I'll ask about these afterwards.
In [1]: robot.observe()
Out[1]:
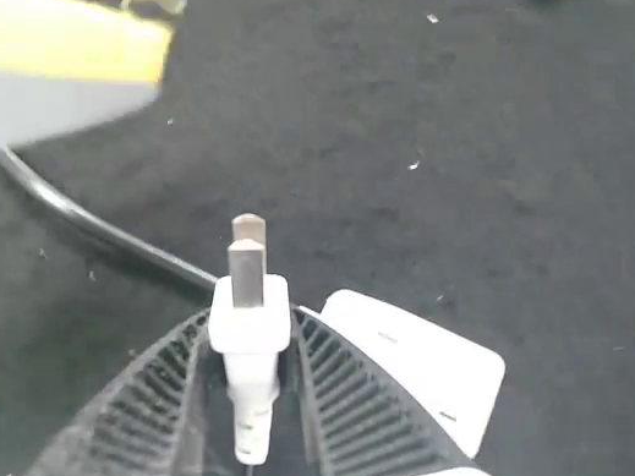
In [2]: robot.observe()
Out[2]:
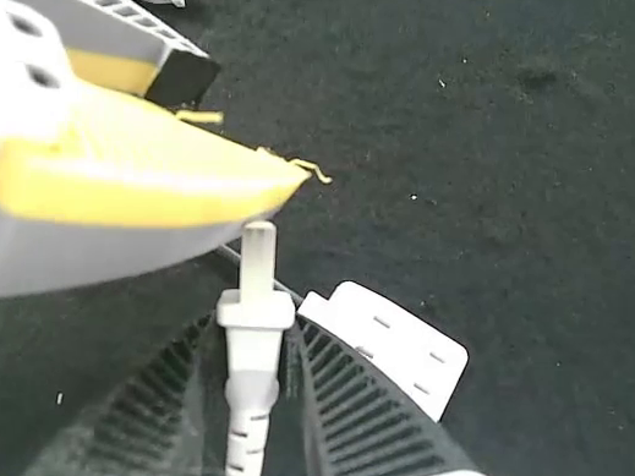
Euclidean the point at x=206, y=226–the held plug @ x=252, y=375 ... 4.6 centimeters.
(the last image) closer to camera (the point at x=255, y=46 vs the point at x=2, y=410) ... The point at x=2, y=410.
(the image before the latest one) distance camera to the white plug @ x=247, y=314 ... 11.1 centimeters.
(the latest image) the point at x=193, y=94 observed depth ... 13.1 centimeters.
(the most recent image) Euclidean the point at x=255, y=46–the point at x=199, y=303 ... 11.9 centimeters.
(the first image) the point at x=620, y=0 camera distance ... 23.0 centimeters.
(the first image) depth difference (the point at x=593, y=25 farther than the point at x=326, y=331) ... 10.6 centimeters.
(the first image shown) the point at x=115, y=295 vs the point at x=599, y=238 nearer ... The point at x=115, y=295.
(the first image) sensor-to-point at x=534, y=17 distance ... 21.9 centimeters.
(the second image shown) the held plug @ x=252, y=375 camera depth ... 11.6 centimeters.
